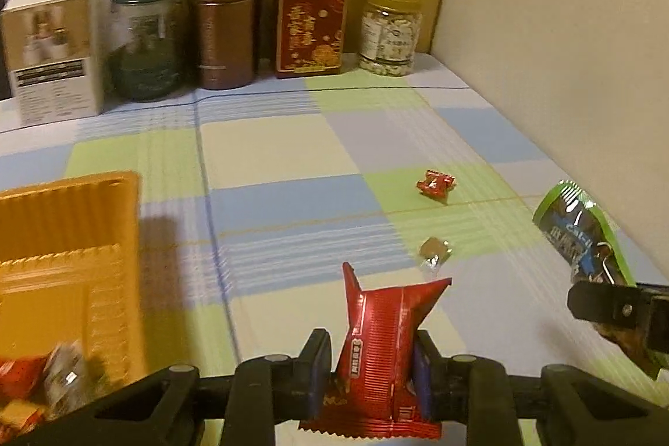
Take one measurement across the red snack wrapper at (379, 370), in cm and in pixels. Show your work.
True size ≈ 5.1 cm
Edges: (369, 437), (392, 286)
Apparent size = √((392 - 369)² + (437 - 286)²) = 153 px
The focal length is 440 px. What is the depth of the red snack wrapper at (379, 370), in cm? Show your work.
Distance from the camera = focal length × true size / apparent size = 440 × 5.1 / 153 = 14.7 cm
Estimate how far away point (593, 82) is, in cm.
49.6
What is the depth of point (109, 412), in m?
0.070
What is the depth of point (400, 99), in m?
0.653
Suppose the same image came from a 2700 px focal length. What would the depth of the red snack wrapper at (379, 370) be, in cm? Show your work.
Distance from the camera = focal length × true size / apparent size = 2700 × 5.1 / 153 = 90.0 cm
